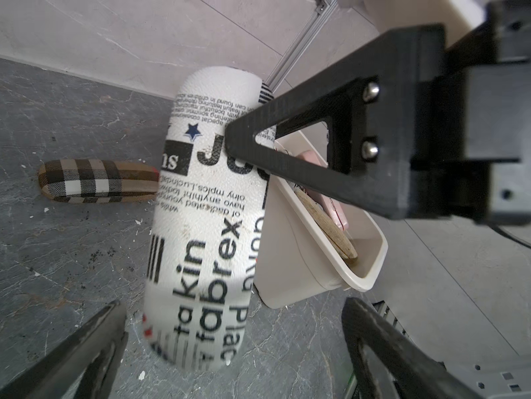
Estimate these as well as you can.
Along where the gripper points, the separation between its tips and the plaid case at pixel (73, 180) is 19.7 cm.
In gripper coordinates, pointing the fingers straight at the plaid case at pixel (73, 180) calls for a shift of 20.7 cm to the left and 3.0 cm down.
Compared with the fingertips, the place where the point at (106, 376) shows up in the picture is lower.
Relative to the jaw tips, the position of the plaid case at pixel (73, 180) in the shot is higher.
